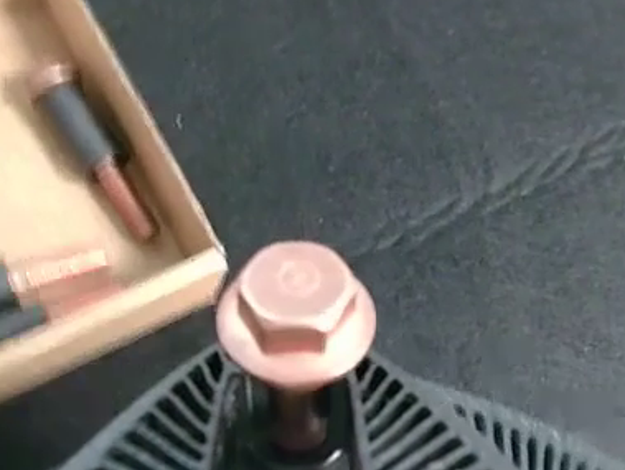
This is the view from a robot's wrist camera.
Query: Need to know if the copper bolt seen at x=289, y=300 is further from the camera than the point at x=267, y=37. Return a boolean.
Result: false
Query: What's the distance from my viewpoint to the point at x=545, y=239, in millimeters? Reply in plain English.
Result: Somewhere near 312 mm.
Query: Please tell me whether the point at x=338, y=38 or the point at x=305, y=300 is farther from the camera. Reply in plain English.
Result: It would be the point at x=338, y=38.
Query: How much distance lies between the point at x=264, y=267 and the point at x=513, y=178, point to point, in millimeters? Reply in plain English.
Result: It comes to 231 mm.
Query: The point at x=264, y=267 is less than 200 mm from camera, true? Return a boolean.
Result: true
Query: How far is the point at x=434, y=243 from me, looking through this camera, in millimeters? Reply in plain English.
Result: Roughly 298 mm.
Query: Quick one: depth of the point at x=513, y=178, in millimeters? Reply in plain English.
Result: Estimated at 318 mm.
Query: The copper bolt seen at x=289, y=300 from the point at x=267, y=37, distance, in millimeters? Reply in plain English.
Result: It comes to 222 mm.
